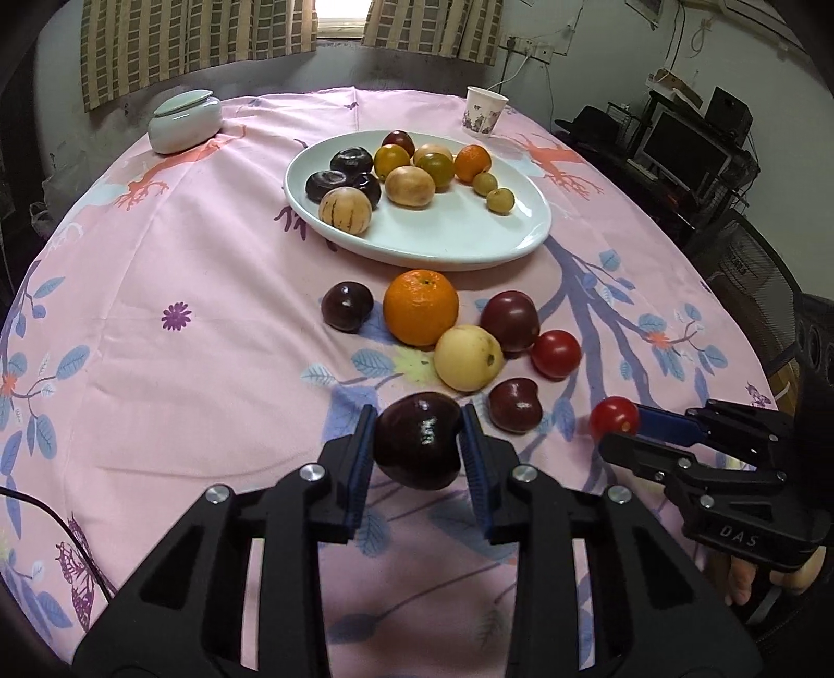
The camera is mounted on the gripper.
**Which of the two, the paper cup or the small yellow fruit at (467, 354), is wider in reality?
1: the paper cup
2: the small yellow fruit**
1

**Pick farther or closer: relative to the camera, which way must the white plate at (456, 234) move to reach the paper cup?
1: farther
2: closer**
1

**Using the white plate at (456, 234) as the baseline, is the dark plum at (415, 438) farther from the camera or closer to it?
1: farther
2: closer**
2

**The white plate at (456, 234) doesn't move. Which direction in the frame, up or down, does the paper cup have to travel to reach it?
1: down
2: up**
1

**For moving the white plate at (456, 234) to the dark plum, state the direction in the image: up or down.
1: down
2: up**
1

